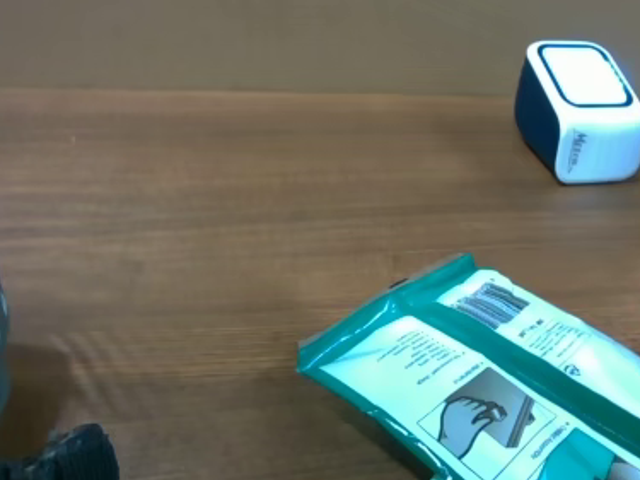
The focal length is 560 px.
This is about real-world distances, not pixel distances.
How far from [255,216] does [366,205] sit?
85 millimetres

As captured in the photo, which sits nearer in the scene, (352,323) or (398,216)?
(352,323)

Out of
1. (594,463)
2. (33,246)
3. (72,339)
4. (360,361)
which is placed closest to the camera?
(594,463)

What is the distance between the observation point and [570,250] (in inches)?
15.35

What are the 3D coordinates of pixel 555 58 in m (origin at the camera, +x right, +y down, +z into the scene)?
(0.212, -0.163, 0.477)

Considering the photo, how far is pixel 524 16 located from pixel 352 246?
0.354 m

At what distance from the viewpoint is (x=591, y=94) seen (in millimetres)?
450

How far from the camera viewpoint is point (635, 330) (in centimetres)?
32.2

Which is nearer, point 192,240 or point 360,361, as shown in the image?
point 360,361

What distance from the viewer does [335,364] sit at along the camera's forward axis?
26.6cm

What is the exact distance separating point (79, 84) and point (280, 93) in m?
0.198

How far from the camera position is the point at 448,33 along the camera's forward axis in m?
0.576

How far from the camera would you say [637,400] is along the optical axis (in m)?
0.230

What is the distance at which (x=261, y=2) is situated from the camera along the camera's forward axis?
0.557 meters

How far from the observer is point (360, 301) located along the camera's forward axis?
13.74 inches

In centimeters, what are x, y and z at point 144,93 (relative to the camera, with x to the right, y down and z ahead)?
(-17.2, -14.7, 59.3)

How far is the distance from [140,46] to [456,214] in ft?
1.182

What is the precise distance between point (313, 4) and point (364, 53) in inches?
2.77

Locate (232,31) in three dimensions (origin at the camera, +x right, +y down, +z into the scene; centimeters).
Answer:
(-8.3, -20.5, 57.2)

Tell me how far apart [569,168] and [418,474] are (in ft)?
1.024

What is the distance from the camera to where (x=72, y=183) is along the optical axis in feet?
1.508

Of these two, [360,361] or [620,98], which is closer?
[360,361]

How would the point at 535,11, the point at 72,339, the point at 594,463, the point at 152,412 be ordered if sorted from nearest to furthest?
the point at 594,463 < the point at 152,412 < the point at 72,339 < the point at 535,11
